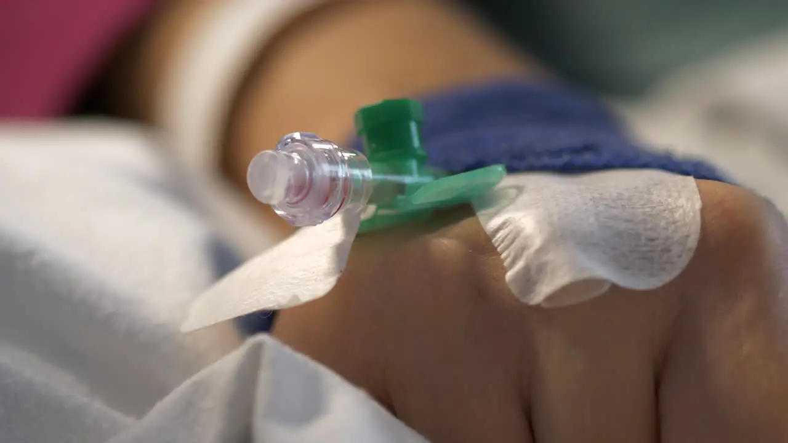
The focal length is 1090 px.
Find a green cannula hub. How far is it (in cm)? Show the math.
Pixel: (410, 168)
Edge pixels: (356, 112), (449, 206)
Apparent size = sqrt((449 - 356)^2 + (206 - 112)^2) = 132 px
Actual size ≈ 2.1 cm
Distance from the camera = focal length * actual size / apparent size = 1090 * 2.1 / 132 = 17.3 cm
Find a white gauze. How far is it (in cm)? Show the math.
Pixel: (590, 231)
Edge pixels: (491, 239), (699, 223)
Apparent size = sqrt((699 - 491)^2 + (239 - 223)^2) = 209 px
Actual size ≈ 3.0 cm
Distance from the camera = focal length * actual size / apparent size = 1090 * 3.0 / 209 = 15.6 cm
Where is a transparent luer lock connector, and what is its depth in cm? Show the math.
Pixel: (309, 179)
Edge pixels: (247, 175), (371, 183)
Apparent size = sqrt((371 - 247)^2 + (183 - 175)^2) = 124 px
Actual size ≈ 1.8 cm
Distance from the camera = focal length * actual size / apparent size = 1090 * 1.8 / 124 = 15.8 cm
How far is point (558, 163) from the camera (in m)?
0.188
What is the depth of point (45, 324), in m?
0.191
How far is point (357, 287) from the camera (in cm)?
16.9
